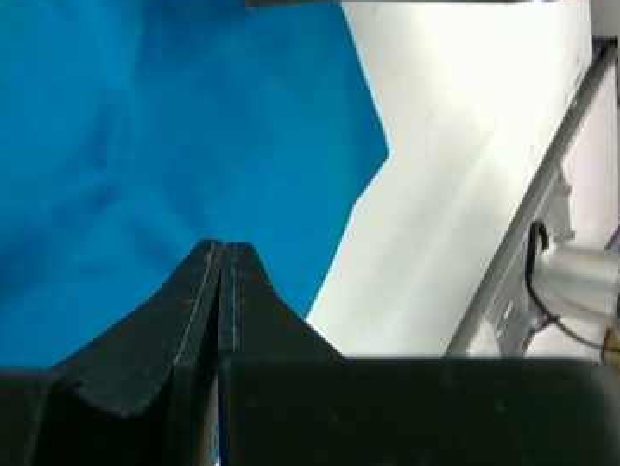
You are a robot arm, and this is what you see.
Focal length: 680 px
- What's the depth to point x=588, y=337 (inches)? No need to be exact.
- 35 inches
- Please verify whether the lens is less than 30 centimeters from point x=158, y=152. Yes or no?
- Yes
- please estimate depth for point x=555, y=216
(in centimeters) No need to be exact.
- 67 centimeters
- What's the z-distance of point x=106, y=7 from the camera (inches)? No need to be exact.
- 7 inches
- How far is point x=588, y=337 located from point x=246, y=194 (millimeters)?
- 759 millimeters
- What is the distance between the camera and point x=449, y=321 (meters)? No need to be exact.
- 0.51 meters
